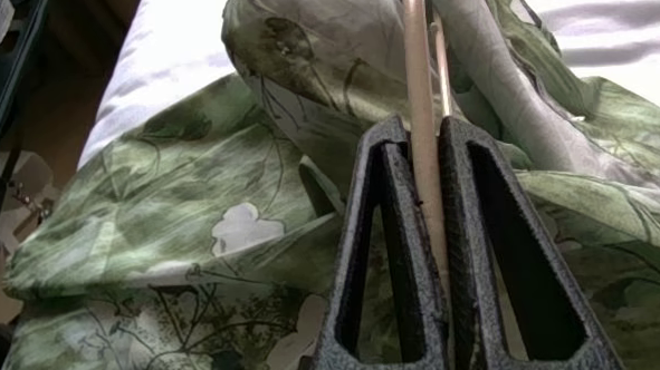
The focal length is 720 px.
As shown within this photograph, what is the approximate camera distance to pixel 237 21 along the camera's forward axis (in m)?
0.303

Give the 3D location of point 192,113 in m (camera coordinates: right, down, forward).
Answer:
(-0.092, -0.049, 0.493)

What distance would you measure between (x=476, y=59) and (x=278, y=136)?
190 millimetres

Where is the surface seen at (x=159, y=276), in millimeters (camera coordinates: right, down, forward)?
(-91, 49, 392)

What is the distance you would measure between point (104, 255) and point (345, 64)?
226 mm

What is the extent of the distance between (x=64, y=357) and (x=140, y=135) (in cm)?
16.4

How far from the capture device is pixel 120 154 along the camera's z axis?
1.654ft

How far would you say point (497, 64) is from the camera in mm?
283

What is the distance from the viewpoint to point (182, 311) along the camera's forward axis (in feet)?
1.304

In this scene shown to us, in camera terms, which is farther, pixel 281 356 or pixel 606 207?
pixel 281 356

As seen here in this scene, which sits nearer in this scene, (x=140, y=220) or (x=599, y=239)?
(x=599, y=239)

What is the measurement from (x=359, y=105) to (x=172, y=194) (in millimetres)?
206

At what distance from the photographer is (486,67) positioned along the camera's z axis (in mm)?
283

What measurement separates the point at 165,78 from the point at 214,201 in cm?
14.8

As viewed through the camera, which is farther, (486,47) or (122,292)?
(122,292)

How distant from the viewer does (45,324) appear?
44.0cm

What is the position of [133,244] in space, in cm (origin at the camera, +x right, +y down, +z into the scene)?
(-11.9, 3.6, 44.7)

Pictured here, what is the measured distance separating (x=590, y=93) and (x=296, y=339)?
0.645ft

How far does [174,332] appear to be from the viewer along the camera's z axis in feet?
1.277

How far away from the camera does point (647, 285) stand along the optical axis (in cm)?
26.8

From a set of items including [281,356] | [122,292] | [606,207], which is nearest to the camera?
[606,207]

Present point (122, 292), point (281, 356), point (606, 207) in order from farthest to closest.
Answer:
point (122, 292), point (281, 356), point (606, 207)

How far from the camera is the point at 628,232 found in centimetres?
25.0
